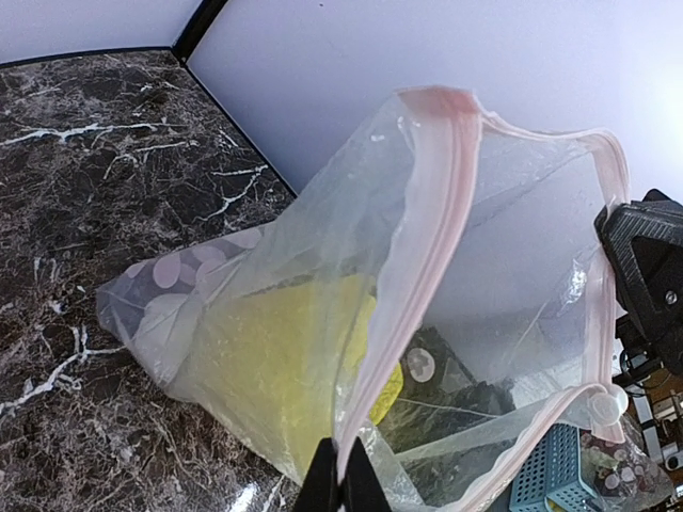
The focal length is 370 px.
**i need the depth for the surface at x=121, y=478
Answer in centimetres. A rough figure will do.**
22 centimetres.

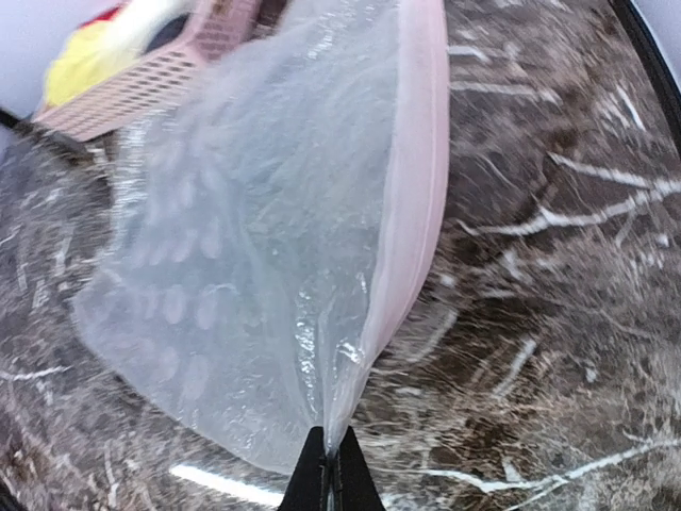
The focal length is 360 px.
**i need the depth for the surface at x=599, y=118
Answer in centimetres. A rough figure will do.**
21 centimetres.

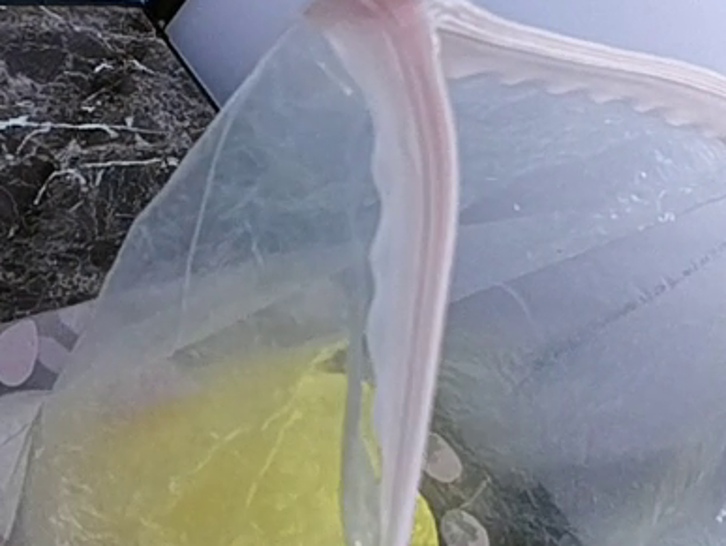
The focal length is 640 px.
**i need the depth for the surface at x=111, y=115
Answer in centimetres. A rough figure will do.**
53 centimetres.

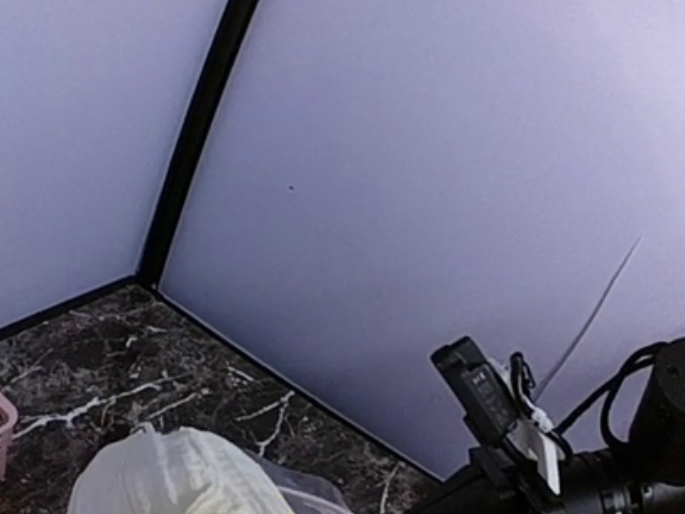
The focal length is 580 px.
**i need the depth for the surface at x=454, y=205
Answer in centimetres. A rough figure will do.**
72 centimetres.

